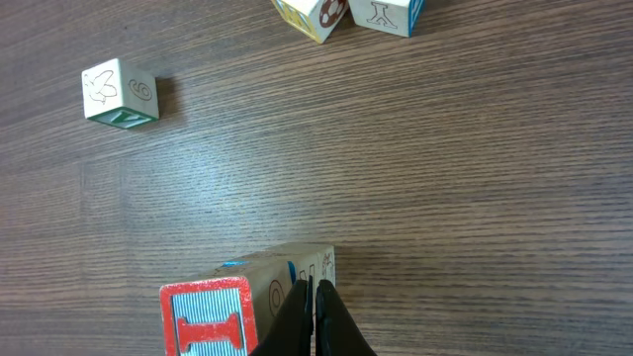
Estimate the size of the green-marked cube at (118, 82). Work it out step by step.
Real span ≈ 4.4 cm
Edges: (117, 58), (122, 128)
Span in the image = √((122 - 117)² + (128 - 58)²) = 70 px
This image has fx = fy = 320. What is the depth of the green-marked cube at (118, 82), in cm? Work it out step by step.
Distance = focal length × real span / span in the image = 320 × 4.4 / 70 = 20.1 cm
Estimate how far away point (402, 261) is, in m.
0.161
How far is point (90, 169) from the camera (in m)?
0.226
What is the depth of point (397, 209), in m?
0.164
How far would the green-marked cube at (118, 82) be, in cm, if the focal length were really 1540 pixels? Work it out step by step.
Distance = focal length × real span / span in the image = 1540 × 4.4 / 70 = 96.8 cm
